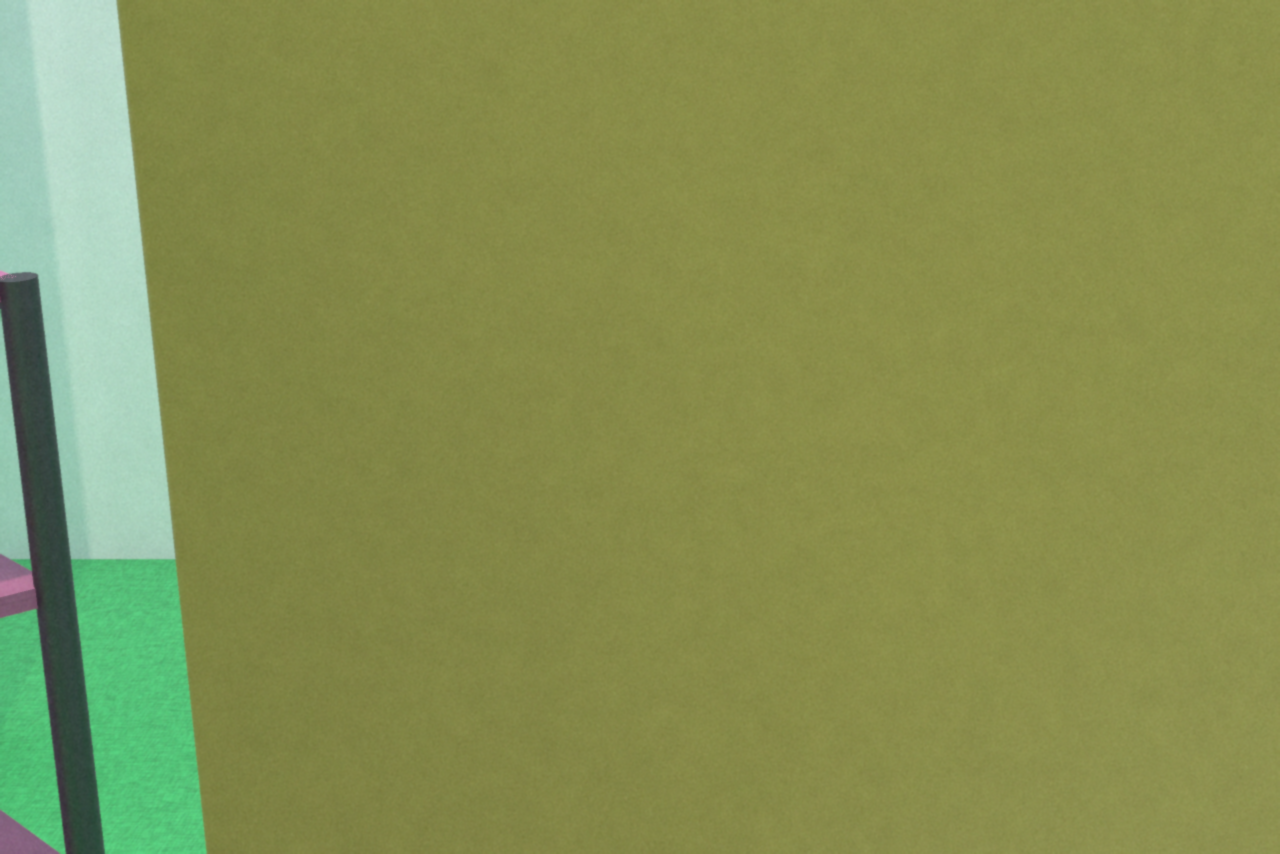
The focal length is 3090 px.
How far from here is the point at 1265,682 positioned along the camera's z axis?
0.210 metres

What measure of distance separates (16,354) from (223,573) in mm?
1128

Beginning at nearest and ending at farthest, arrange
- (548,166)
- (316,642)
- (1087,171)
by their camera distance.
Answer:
1. (1087,171)
2. (548,166)
3. (316,642)

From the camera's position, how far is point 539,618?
25.0 centimetres

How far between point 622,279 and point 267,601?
53mm

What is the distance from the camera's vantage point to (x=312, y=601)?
266mm

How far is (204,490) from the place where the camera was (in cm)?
27.0

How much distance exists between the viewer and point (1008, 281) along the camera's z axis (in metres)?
0.215

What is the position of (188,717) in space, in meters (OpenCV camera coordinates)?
(-0.419, 0.270, 2.865)

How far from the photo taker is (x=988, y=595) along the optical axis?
222mm

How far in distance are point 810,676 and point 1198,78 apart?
5.8cm

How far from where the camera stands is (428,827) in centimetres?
26.4

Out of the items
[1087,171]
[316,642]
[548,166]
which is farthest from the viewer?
[316,642]

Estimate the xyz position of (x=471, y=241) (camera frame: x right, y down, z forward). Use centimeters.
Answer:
(-1.3, -1.5, 24.4)

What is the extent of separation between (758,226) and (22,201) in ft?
10.114

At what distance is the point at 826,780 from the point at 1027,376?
0.039 meters

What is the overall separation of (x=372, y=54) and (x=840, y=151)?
0.044m

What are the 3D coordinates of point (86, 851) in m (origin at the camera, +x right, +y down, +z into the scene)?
(-0.258, 0.198, 1.440)

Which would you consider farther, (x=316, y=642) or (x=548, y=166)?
(x=316, y=642)

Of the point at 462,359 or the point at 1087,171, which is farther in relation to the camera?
the point at 462,359

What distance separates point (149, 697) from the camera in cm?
292.1

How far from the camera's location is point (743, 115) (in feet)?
0.737
